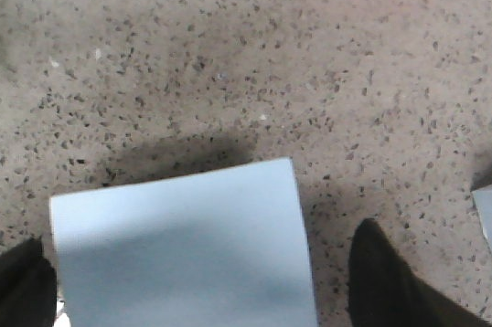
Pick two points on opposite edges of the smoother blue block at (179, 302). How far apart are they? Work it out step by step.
Real span: about 5.5 cm
Opposite edges: (71, 321), (310, 281)
Span in pixels = sqrt((310 - 71)^2 + (321 - 281)^2) = 242 px
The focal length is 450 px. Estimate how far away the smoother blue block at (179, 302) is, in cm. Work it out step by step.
Distance = focal length * real span / span in pixels = 450 * 5.5 / 242 = 10.2 cm
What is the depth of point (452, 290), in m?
0.170
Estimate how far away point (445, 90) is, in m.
0.172
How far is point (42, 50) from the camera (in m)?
0.162
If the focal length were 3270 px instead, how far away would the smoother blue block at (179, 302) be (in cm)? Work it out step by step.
Distance = focal length * real span / span in pixels = 3270 * 5.5 / 242 = 74.3 cm
